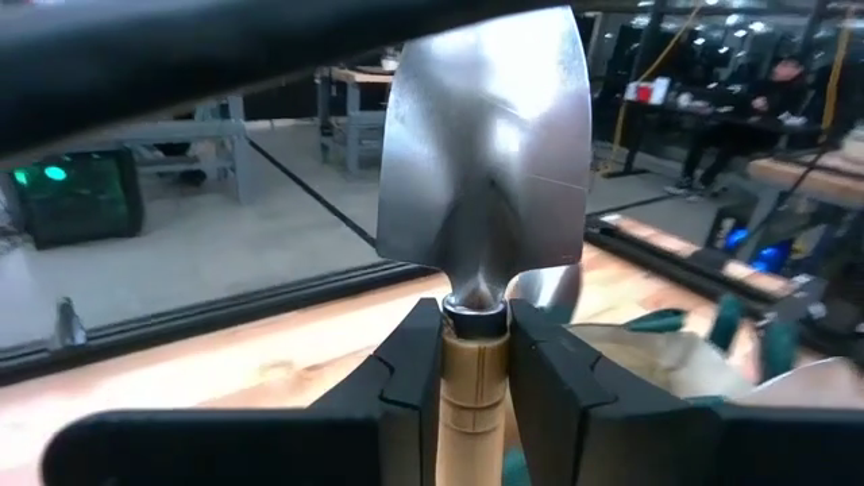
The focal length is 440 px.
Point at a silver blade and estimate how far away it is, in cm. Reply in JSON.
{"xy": [488, 162], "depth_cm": 9.0}
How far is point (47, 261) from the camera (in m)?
2.09
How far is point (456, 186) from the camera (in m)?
0.09
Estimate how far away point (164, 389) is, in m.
0.39
